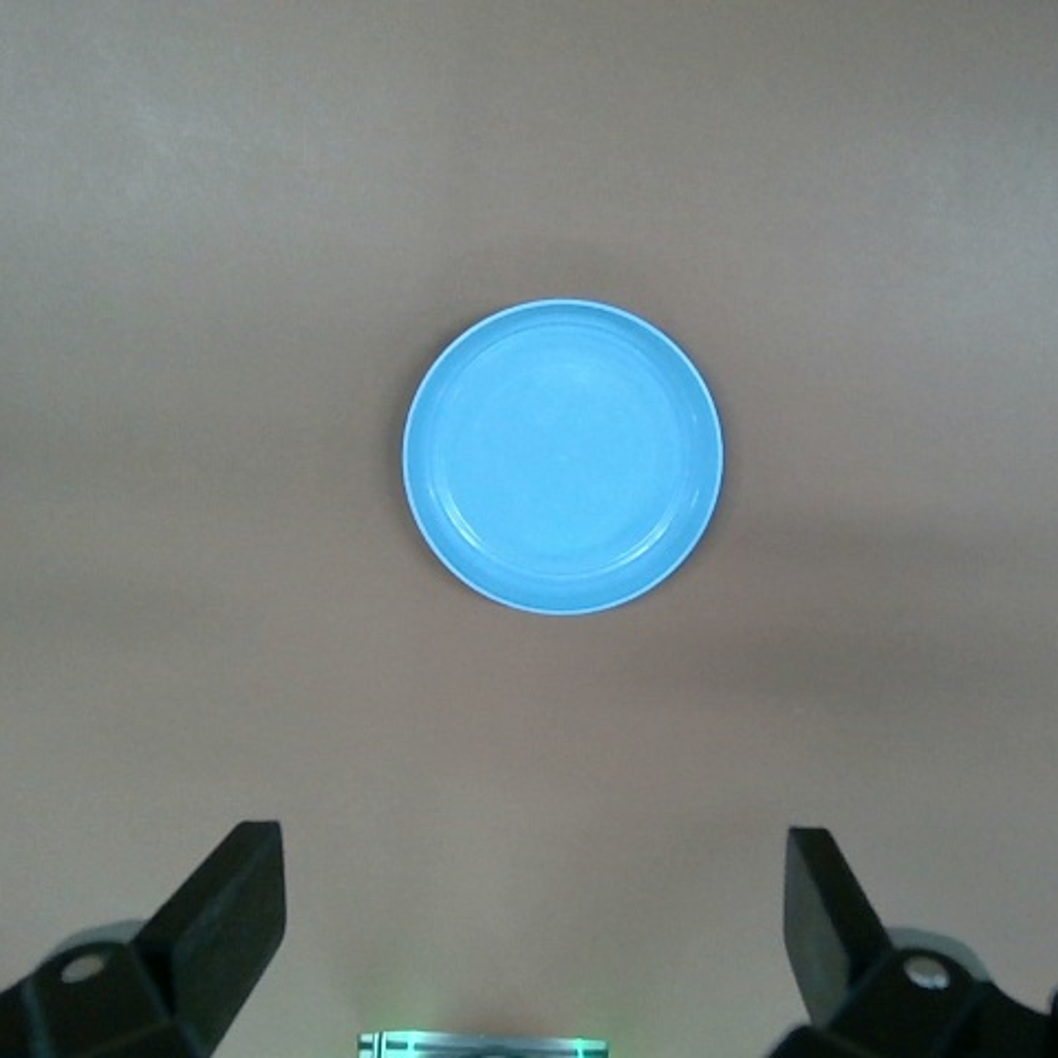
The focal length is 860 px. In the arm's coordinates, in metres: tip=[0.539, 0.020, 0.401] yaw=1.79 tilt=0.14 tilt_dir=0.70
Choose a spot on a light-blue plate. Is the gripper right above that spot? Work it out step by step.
Light-blue plate: at (560, 446)
Going straight down, the gripper lands at: (535, 481)
Offset right in the image ≈ 0.016 m
Offset up in the image ≈ 0.022 m
Image right, in the arm's axes = (cos(yaw), sin(yaw)) = (cos(1.79), sin(1.79)) = (-0.217, 0.976)
Image up, in the arm's axes = (-sin(yaw), cos(yaw)) = (-0.976, -0.217)
Move = offset right · image right + offset up · image up = 0.016 · (-0.217, 0.976) + 0.022 · (-0.976, -0.217) = (-0.025, 0.011) m
Target = tip + move = (0.539, 0.020) + (-0.025, 0.011) = (0.514, 0.031) m
Length of the move = √((-0.025)² + 0.011²) = 0.027 m
Lined up (within 0.02 m)? 0.027 ≥ 0.02, so no
